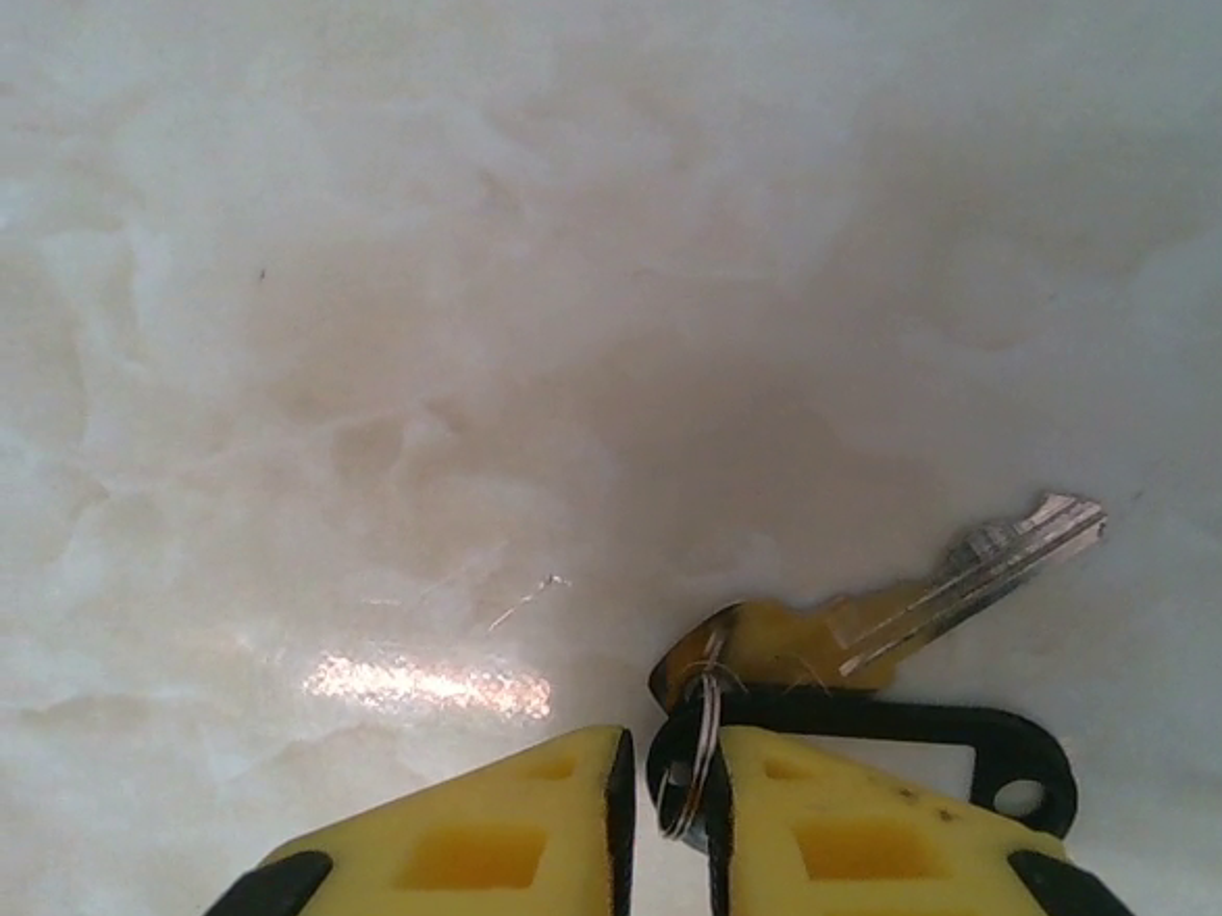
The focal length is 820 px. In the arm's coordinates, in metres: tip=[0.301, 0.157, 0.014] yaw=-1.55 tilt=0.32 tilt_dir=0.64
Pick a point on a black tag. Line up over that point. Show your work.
Black tag: at (917, 729)
Going straight down, the gripper lands at: (677, 748)
Error right in the image ≈ 0.027 m
Error up in the image ≈ 0.004 m
Image right, in the arm's axes = (cos(yaw), sin(yaw)) = (cos(-1.55), sin(-1.55)) = (0.021, -1.000)
Image up, in the arm's axes = (-sin(yaw), cos(yaw)) = (1.000, 0.021)
Move = error right · image right + error up · image up = 0.027 · (0.021, -1.000) + 0.004 · (1.000, 0.021) = (0.005, -0.027) m
Target = tip + move = (0.301, 0.157) + (0.005, -0.027) = (0.306, 0.130) m
Distance to move = √(0.005² + (-0.027)²) = 0.027 m
Lined up already (within 0.02 m)? 0.027 ≥ 0.02, so no
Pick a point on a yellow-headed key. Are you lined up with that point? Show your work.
Yellow-headed key: at (937, 592)
Going straight down, the gripper lands at: (677, 748)
Error right in the image ≈ 0.028 m
Error up in the image ≈ 0.020 m
Image right, in the arm's axes = (cos(yaw), sin(yaw)) = (cos(-1.55), sin(-1.55)) = (0.021, -1.000)
Image up, in the arm's axes = (-sin(yaw), cos(yaw)) = (1.000, 0.021)
Move = error right · image right + error up · image up = 0.028 · (0.021, -1.000) + 0.020 · (1.000, 0.021) = (0.021, -0.028) m
Target = tip + move = (0.301, 0.157) + (0.021, -0.028) = (0.322, 0.129) m
Distance to move = √(0.021² + (-0.028)²) = 0.035 m
Lined up (within 0.02 m)? 0.035 ≥ 0.02, so no
